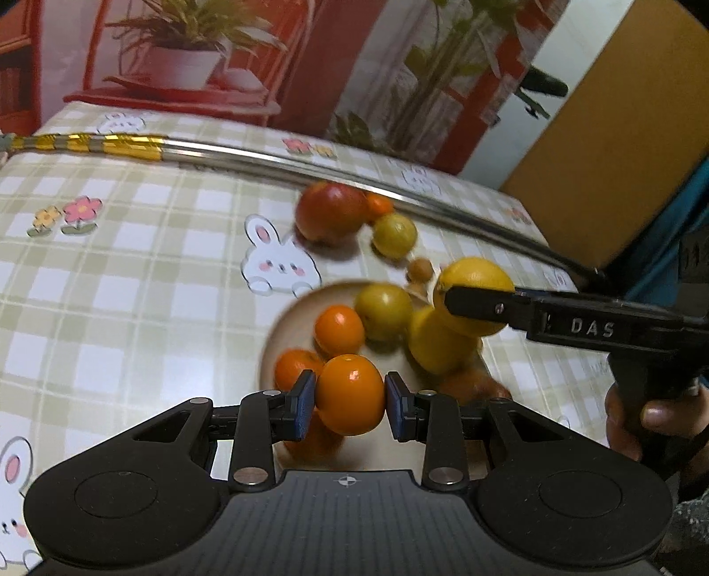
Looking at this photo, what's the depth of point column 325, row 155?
It's 44.2 centimeters away.
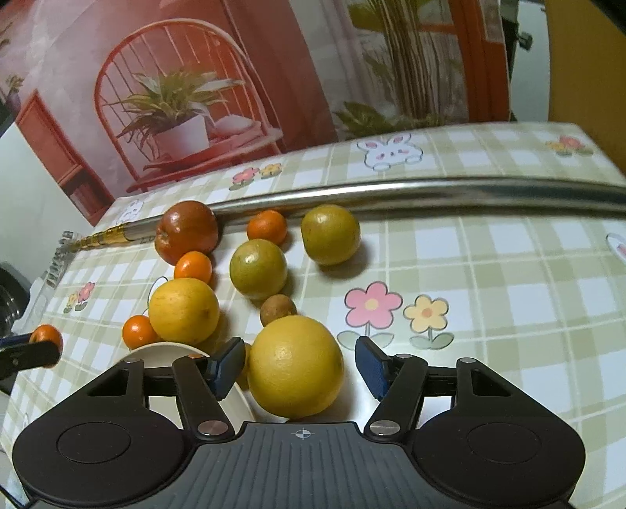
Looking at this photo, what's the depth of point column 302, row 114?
It's 53.2 centimeters away.
